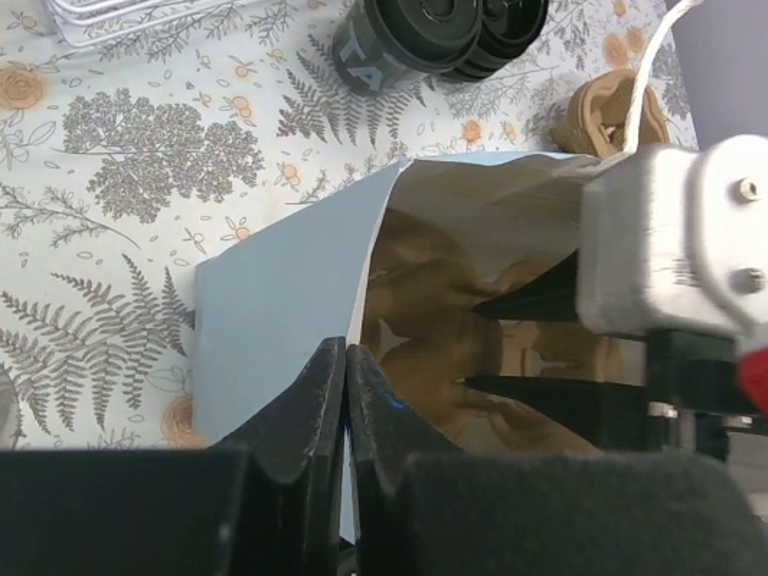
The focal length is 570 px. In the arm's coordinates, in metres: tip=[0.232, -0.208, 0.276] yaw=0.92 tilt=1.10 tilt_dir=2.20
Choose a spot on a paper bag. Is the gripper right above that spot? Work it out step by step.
Paper bag: pixel (283, 290)
Where the gripper would land: (162, 363)
Offset right in the picture ≈ 0.012 m
Offset up in the picture ≈ 0.028 m
Picture right, in the arm's axes = (cos(yaw), sin(yaw)) = (cos(0.92), sin(0.92)) = (0.606, 0.796)
Picture up, in the arm's axes = (-sin(yaw), cos(yaw)) = (-0.796, 0.606)
Move = offset right × picture right + offset up × picture up = 0.012 × (0.606, 0.796) + 0.028 × (-0.796, 0.606) = (-0.015, 0.027) m
New position = tip + move = (0.232, -0.208) + (-0.015, 0.027) = (0.217, -0.181) m
Length of the move = √((-0.015)² + 0.027²) = 0.031 m
Lined up (within 0.02 m)? 0.031 ≥ 0.02, so no
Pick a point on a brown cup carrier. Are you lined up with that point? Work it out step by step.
Brown cup carrier: pixel (590, 130)
Where the gripper would land: (162, 363)
Offset right in the picture ≈ 0.337 m
Offset up in the picture ≈ 0.204 m
Picture right, in the arm's axes = (cos(yaw), sin(yaw)) = (cos(0.92), sin(0.92)) = (0.606, 0.796)
Picture up, in the arm's axes = (-sin(yaw), cos(yaw)) = (-0.796, 0.606)
Move = offset right × picture right + offset up × picture up = 0.337 × (0.606, 0.796) + 0.204 × (-0.796, 0.606) = (0.042, 0.392) m
New position = tip + move = (0.232, -0.208) + (0.042, 0.392) = (0.274, 0.184) m
Length of the move = √(0.042² + 0.392²) = 0.394 m
Lined up (within 0.02 m)? 0.394 ≥ 0.02, so no
